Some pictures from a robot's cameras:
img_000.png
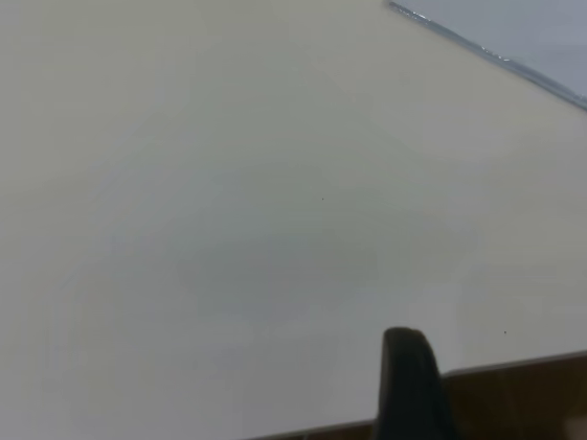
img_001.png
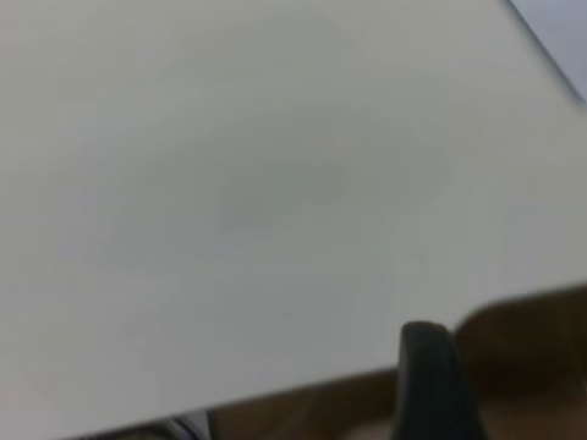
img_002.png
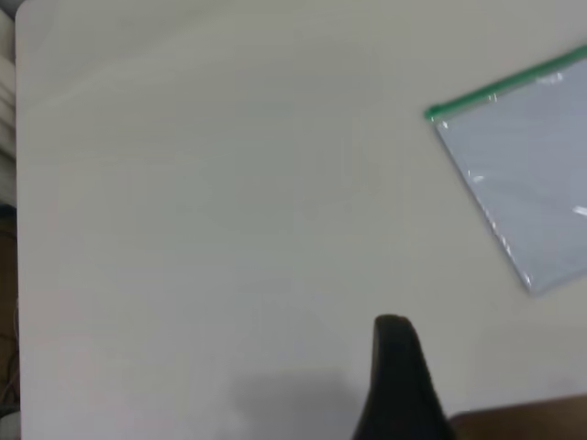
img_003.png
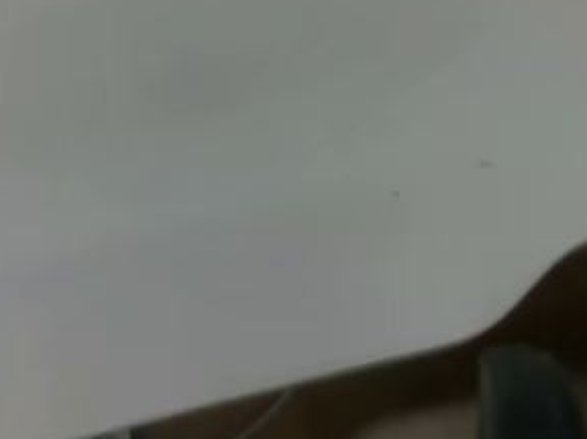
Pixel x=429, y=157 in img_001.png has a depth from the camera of 49 cm.
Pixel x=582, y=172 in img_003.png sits 46 cm from the camera.
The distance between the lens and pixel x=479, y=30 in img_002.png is 67 cm.
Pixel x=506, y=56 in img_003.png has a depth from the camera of 47 cm.
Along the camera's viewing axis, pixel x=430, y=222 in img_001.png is 48 cm out.
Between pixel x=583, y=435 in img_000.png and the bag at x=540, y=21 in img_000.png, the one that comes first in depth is the bag at x=540, y=21 in img_000.png.
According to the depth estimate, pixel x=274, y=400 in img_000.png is 46 cm from the camera.
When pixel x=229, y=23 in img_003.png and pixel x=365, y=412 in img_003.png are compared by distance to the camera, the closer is pixel x=229, y=23 in img_003.png.
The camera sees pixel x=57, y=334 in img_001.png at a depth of 47 cm.
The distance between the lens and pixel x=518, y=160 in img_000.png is 54 cm.
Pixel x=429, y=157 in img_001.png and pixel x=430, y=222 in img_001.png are 5 cm apart.
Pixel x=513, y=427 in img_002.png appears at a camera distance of 57 cm.
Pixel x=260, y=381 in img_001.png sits 46 cm from the camera.
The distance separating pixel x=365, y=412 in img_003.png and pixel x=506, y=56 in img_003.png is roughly 85 cm.
